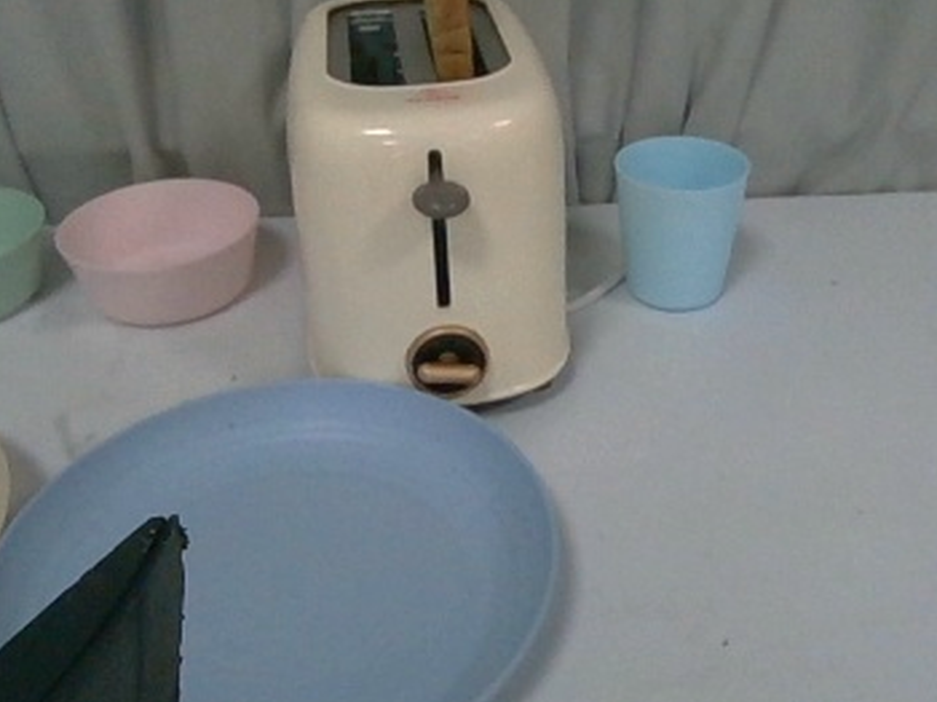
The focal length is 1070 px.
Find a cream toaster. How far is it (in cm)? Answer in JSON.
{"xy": [427, 178], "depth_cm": 47.0}
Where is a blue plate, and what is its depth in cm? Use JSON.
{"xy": [373, 539], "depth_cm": 46.8}
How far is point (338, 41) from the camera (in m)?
0.566
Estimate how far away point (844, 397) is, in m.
0.561
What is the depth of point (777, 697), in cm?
39.7
